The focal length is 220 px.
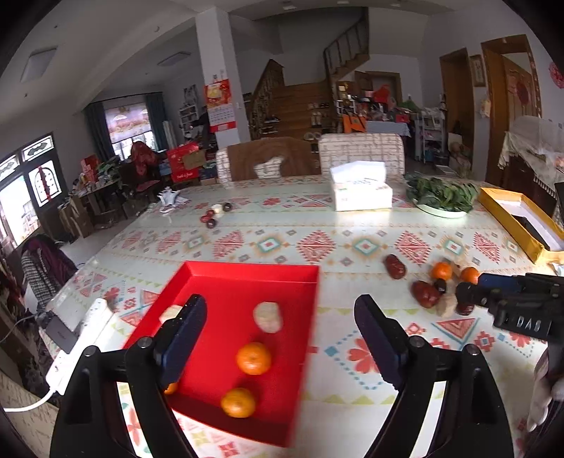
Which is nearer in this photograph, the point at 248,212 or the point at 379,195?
the point at 379,195

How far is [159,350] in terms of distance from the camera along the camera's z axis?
0.065 metres

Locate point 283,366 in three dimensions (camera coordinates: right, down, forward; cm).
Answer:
(0.3, 14.2, 21.0)

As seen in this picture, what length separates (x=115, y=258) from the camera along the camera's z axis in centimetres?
47.7

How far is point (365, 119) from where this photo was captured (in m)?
2.403

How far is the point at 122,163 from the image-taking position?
2.769 m

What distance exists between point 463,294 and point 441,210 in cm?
34.6

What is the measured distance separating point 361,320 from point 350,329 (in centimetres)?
16.7

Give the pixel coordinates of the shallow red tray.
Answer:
[282,282]

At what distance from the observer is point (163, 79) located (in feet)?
14.488

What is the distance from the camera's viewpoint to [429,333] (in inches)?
7.95

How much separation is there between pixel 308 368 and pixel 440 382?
154 millimetres

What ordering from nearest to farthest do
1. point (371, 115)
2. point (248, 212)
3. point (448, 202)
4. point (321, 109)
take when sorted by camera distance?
point (448, 202) < point (248, 212) < point (371, 115) < point (321, 109)

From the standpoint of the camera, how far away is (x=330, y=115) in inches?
112.02

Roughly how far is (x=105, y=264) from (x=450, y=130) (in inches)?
176.22

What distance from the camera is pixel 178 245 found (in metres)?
0.479

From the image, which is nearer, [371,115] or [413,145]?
[371,115]

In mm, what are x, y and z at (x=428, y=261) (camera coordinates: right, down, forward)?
(248, 41, 305)
